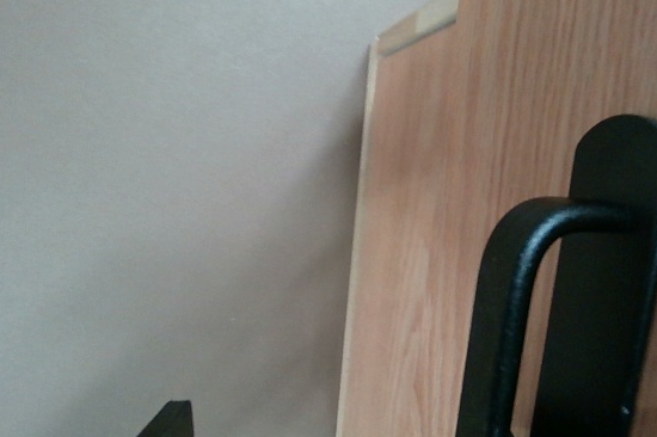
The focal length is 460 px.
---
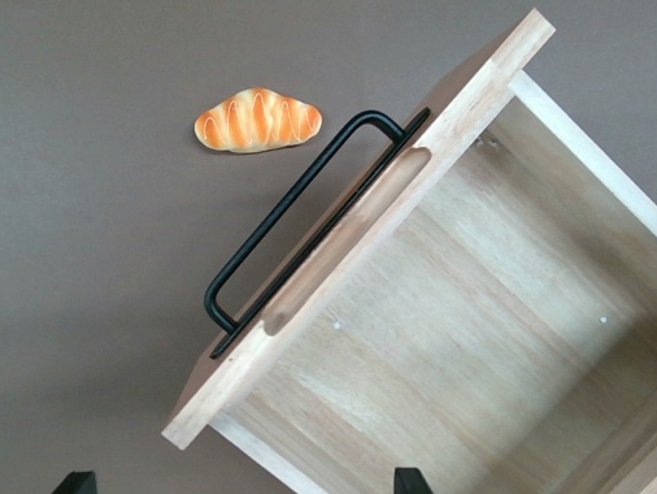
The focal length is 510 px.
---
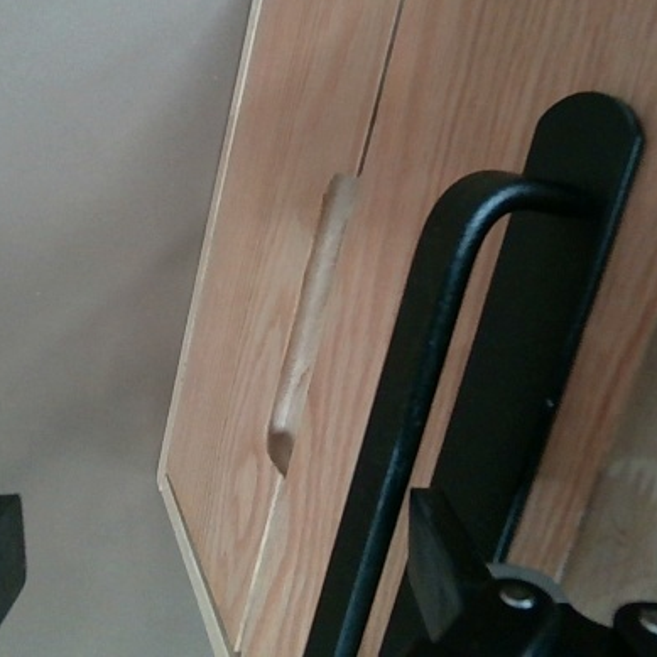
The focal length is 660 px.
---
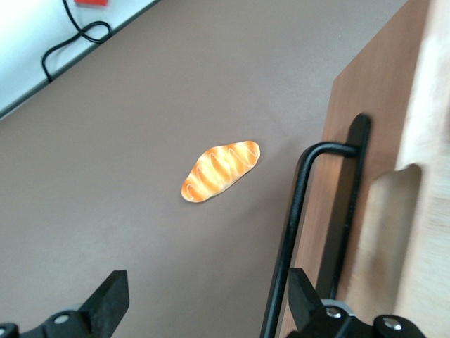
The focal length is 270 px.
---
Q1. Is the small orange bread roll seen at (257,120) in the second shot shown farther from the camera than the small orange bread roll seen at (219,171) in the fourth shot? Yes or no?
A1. Yes.

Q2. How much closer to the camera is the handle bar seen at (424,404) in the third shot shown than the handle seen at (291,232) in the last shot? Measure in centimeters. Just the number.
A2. 5.4

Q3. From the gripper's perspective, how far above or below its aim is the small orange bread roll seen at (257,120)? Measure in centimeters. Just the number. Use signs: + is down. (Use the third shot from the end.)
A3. -16.5

